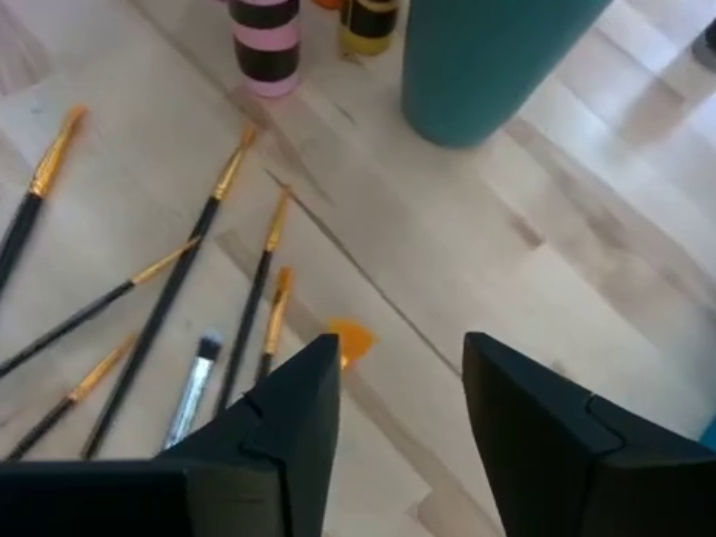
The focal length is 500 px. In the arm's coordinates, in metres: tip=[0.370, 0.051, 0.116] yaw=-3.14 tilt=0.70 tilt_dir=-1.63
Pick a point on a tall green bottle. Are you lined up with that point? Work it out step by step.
Tall green bottle: pixel (485, 45)
Going straight down, the gripper lands at: (374, 404)
Error right in the image ≈ 0.037 m
Error up in the image ≈ 0.126 m
Image right, in the arm's axes = (cos(yaw), sin(yaw)) = (cos(-3.14), sin(-3.14)) = (-1.000, -0.002)
Image up, in the arm's axes = (-sin(yaw), cos(yaw)) = (0.002, -1.000)
Move = error right × image right + error up × image up = 0.037 × (-1.000, -0.002) + 0.126 × (0.002, -1.000) = (-0.037, -0.126) m
New position = tip + move = (0.370, 0.051) + (-0.037, -0.126) = (0.333, -0.075) m
Length of the move = √((-0.037)² + (-0.126)²) = 0.131 m
Lined up (within 0.02 m)? 0.131 ≥ 0.02, so no
